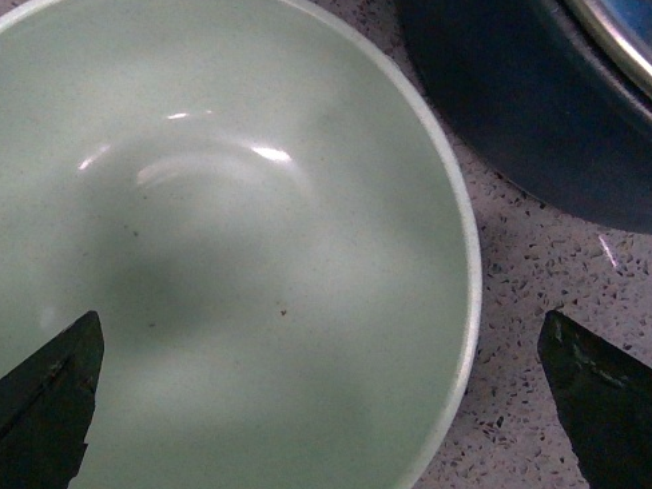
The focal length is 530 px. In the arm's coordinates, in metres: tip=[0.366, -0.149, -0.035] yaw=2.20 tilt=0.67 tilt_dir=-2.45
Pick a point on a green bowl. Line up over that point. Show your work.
Green bowl: at (177, 152)
Going straight down, the gripper lands at: (299, 310)
Offset right in the picture ~ -0.038 m
Offset up in the picture ~ 0.048 m
Picture right, in the arm's axes = (cos(yaw), sin(yaw)) = (cos(2.20), sin(2.20)) = (-0.589, 0.808)
Picture up, in the arm's axes = (-sin(yaw), cos(yaw)) = (-0.808, -0.589)
Move = offset right * picture right + offset up * picture up = -0.038 * (-0.589, 0.808) + 0.048 * (-0.808, -0.589) = (-0.016, -0.059) m
Target = tip + move = (0.366, -0.149) + (-0.016, -0.059) = (0.350, -0.208) m
Distance to move = sqrt((-0.016)**2 + (-0.059)**2) = 0.061 m
Lined up before the move (within 0.02 m)? 0.061 >= 0.02, so no
